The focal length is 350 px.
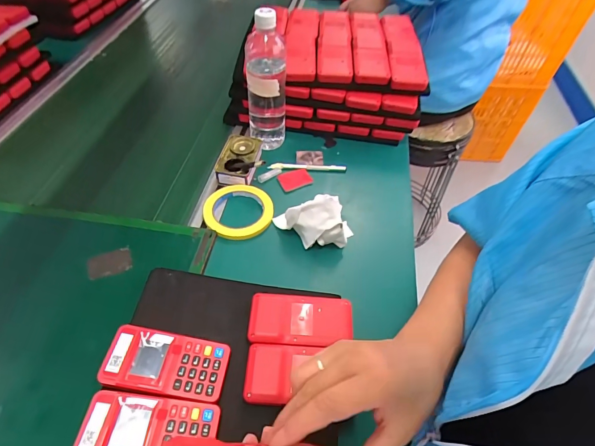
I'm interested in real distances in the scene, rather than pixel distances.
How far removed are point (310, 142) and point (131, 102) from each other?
716mm

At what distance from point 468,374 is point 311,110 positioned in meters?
0.550

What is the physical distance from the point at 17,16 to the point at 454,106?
1.346 meters

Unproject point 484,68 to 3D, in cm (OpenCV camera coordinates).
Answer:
(54.6, -45.1, 104.1)

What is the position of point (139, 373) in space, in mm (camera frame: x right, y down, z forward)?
(-163, 156, 363)

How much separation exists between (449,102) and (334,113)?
56.4 cm

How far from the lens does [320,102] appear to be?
0.681 metres

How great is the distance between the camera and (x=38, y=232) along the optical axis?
21.54 inches

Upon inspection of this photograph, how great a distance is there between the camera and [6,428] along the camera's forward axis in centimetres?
34.6

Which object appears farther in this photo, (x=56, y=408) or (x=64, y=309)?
(x=64, y=309)

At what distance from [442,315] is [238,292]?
24.7 cm

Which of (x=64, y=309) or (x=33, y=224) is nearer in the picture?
(x=64, y=309)

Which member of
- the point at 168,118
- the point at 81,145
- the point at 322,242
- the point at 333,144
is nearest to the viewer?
the point at 322,242

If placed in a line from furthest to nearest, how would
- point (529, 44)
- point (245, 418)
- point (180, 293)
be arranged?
1. point (529, 44)
2. point (180, 293)
3. point (245, 418)

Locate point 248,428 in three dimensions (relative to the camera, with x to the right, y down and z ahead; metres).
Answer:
(-0.050, 0.210, 0.355)

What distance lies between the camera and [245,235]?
53.5 centimetres

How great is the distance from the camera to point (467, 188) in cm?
200.7

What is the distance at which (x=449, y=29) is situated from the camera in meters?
0.914

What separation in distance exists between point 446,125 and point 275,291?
3.012ft

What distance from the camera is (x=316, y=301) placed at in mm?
439

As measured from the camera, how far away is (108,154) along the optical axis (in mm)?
1175

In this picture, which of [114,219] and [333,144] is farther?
[333,144]

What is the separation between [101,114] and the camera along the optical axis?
43.75 inches
